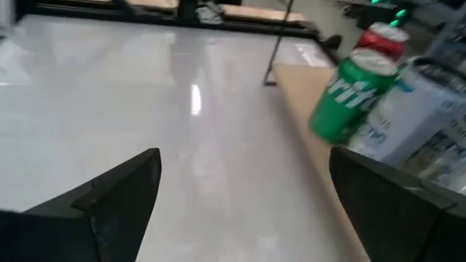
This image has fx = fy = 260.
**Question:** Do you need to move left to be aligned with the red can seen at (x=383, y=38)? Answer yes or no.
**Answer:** no

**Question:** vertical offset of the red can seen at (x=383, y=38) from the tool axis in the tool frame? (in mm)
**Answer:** 36 up

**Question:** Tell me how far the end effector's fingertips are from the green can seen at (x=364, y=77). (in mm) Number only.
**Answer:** 251

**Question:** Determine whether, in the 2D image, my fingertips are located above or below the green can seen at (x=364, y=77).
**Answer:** below

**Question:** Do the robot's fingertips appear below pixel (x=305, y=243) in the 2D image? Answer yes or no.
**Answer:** no

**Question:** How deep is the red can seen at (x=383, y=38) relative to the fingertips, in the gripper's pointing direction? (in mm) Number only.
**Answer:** 306

